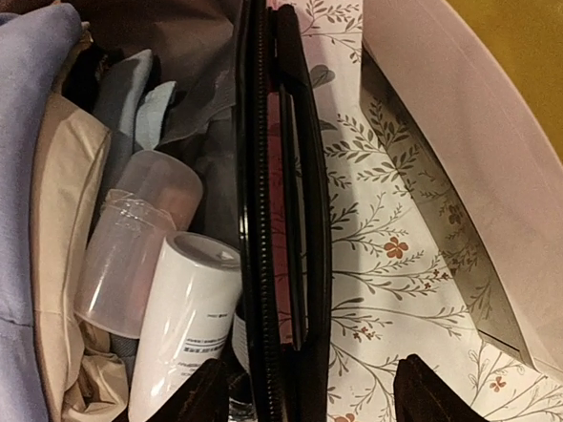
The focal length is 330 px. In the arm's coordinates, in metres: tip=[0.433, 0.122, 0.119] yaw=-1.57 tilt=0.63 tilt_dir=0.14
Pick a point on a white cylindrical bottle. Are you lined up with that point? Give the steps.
White cylindrical bottle: at (196, 289)
Where the gripper would land if it went straight down: (328, 320)
Error right in the picture ≈ -0.051 m
Error up in the picture ≈ 0.025 m
Picture right, in the arm's axes = (cos(yaw), sin(yaw)) = (cos(-1.57), sin(-1.57)) = (0.001, -1.000)
Picture up, in the arm's axes = (-sin(yaw), cos(yaw)) = (1.000, 0.001)
Move = error right · picture right + error up · picture up = -0.051 · (0.001, -1.000) + 0.025 · (1.000, 0.001) = (0.025, 0.051) m
Target = tip + move = (0.433, 0.122) + (0.025, 0.051) = (0.458, 0.173) m
Distance to move = √(0.025² + 0.051²) = 0.057 m
Lined up (within 0.02 m)? 0.057 ≥ 0.02, so no
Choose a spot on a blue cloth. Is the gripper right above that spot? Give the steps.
Blue cloth: at (58, 28)
Where the gripper would land if it went straight down: (328, 320)
Error right in the picture ≈ -0.145 m
Error up in the picture ≈ 0.166 m
Picture right, in the arm's axes = (cos(yaw), sin(yaw)) = (cos(-1.57), sin(-1.57)) = (0.001, -1.000)
Picture up, in the arm's axes = (-sin(yaw), cos(yaw)) = (1.000, 0.001)
Move = error right · picture right + error up · picture up = -0.145 · (0.001, -1.000) + 0.166 · (1.000, 0.001) = (0.166, 0.145) m
Target = tip + move = (0.433, 0.122) + (0.166, 0.145) = (0.599, 0.267) m
Distance to move = √(0.166² + 0.145²) = 0.220 m
Lined up (within 0.02 m)? 0.220 ≥ 0.02, so no
